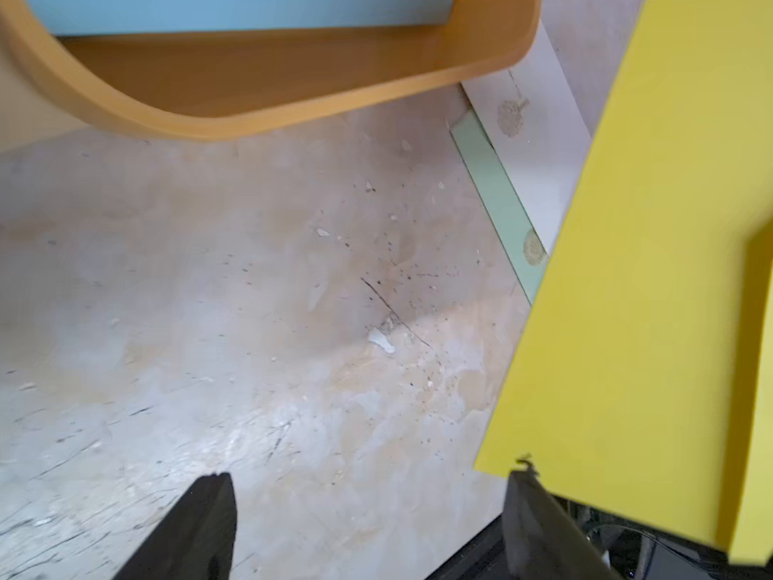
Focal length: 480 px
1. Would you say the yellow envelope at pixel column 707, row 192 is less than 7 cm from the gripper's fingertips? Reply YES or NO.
NO
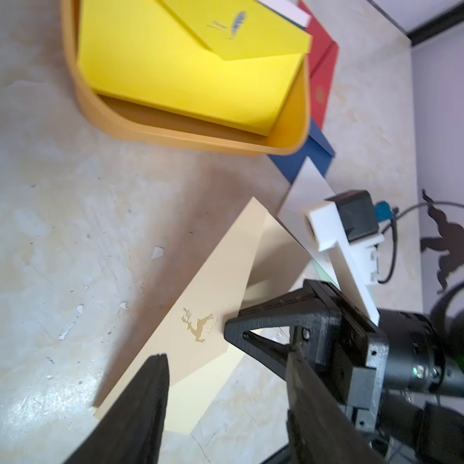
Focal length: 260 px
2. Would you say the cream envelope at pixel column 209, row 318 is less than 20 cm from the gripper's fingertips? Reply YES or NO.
YES
